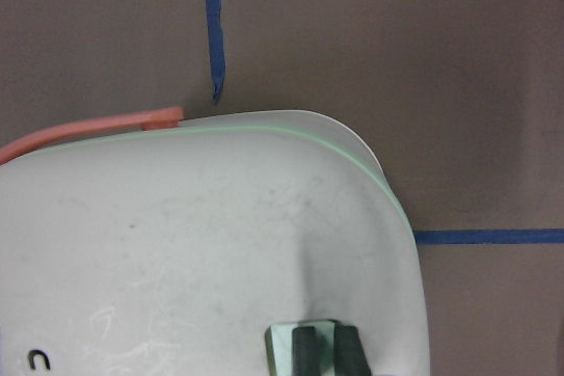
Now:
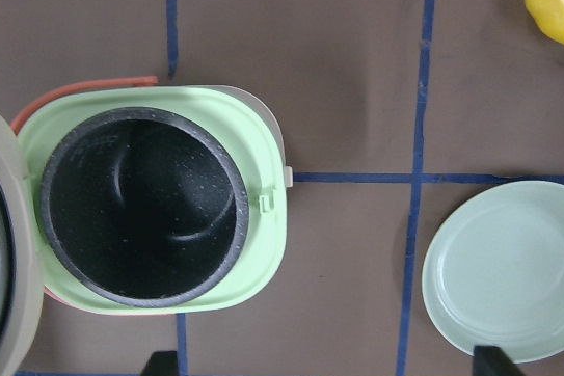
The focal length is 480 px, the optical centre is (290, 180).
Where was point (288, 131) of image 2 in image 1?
[391, 171]
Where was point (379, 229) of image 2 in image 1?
[537, 312]
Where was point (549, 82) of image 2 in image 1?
out of view
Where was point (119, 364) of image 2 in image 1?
out of view
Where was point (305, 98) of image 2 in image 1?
[417, 120]
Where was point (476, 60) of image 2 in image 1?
out of view
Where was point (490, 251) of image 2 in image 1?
out of view
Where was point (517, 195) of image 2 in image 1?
out of view
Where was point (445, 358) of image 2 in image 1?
out of view
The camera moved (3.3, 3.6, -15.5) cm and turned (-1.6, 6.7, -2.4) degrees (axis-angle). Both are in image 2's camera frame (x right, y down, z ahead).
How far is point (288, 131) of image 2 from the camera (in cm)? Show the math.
In image 1: (391, 171)
Lens distortion: small
Corrected for the turn = (391, 171) rotated by (1.6, -6.7, 2.4) degrees = (334, 161)
Disparity in x = 334 − 288 = 46 px
Pixels from centre = 334 − 290 = 44 px
Depth = (focal length × move right − pixels from centre × move ahead) / disparity = (480 × 3.3 − 44 × (-15.5)) / 46 = (1584 − (-682)) / 46 = 2266 / 46 = 49.3 cm
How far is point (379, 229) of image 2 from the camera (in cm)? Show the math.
In image 1: (537, 312)
Lens distortion: small
Corrected for the turn = (537, 312) rotated by (1.6, -6.7, 2.4) degrees = (463, 300)
Disparity in x = 463 − 379 = 84 px
Pixels from centre = 463 − 290 = 173 px
Depth = (focal length × move right − pixels from centre × move ahead) / disparity = (480 × 3.3 − 173 × (-15.5)) / 84 = (1584 − (-2681.5)) / 84 = 4265.5 / 84 = 50.8 cm
